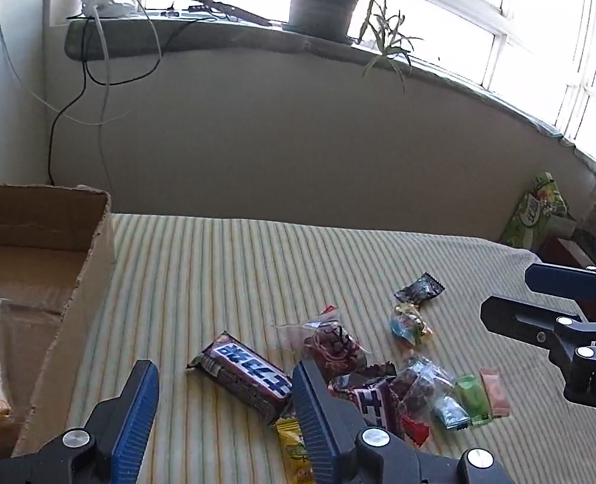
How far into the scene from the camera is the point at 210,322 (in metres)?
0.26

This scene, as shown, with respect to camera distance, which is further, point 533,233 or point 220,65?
point 533,233

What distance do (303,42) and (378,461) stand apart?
0.66m

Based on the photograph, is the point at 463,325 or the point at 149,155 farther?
the point at 149,155

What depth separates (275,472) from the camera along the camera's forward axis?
178mm

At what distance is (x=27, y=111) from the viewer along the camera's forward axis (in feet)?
1.51

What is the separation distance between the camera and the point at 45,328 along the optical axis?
0.20m

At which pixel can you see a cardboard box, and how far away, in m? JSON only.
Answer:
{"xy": [82, 291], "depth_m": 0.187}

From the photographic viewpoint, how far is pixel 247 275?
314mm

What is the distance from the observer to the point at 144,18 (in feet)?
1.64

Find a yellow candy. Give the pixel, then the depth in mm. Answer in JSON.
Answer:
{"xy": [295, 453], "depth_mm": 182}

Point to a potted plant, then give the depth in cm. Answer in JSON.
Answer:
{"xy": [321, 2], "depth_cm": 57.6}

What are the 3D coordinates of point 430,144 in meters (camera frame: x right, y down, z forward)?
(0.301, -0.218, 0.755)

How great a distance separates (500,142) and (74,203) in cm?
90.7

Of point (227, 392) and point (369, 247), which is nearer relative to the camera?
point (227, 392)

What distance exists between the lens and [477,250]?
45.8 cm

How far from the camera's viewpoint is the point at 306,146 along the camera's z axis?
0.69m

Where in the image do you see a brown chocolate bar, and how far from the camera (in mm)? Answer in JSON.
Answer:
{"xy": [248, 377], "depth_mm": 208}

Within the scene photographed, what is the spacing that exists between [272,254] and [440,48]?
5.022ft

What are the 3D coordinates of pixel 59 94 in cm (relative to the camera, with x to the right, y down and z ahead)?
(-41.5, -28.6, 52.1)

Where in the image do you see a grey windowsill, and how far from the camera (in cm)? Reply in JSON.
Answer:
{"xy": [209, 32], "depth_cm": 54.3}

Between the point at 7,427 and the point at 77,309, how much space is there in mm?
81
